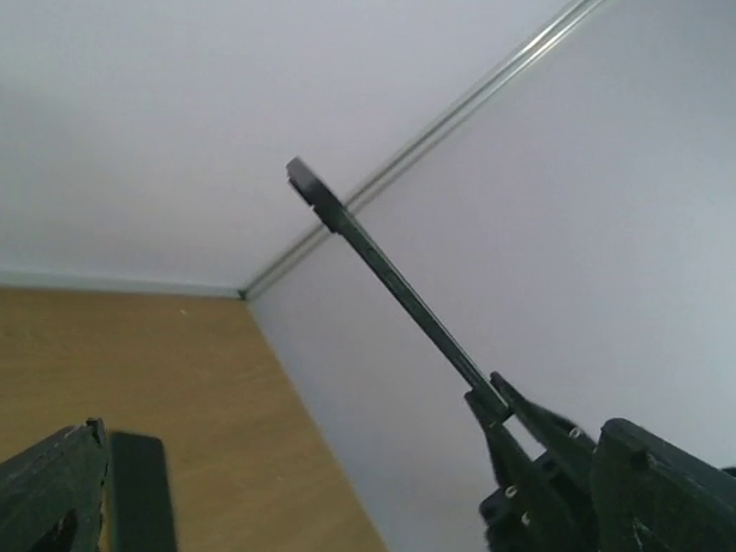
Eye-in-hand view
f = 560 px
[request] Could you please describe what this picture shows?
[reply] A black gripper holds a long, thin dark tool with a wider end above a brown, wood-look surface, with pale walls meeting in a corner behind it.
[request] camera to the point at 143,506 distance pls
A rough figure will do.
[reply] 550 mm
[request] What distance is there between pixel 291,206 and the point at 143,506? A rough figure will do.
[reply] 490 mm
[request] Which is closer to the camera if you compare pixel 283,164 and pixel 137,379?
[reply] pixel 137,379
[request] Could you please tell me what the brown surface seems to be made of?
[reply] Wood or wood-look material
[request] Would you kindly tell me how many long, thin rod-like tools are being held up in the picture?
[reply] Just one
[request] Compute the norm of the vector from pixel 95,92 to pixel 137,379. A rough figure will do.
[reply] 345 mm
